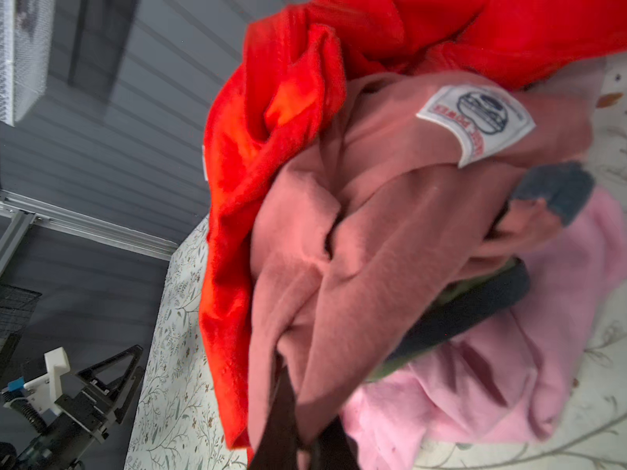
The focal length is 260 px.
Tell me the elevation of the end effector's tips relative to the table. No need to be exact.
The tips are 14 centimeters up.

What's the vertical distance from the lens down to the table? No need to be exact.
It's 21 centimeters up.

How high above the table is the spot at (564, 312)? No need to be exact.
Its height is 2 centimeters.

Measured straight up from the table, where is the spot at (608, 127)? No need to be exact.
It's 0 centimeters up.

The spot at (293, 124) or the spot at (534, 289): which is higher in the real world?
It's the spot at (293, 124).

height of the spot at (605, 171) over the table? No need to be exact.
Its height is 0 centimeters.

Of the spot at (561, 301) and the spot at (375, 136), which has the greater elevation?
It's the spot at (375, 136).

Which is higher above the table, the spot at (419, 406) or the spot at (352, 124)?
The spot at (352, 124) is higher.

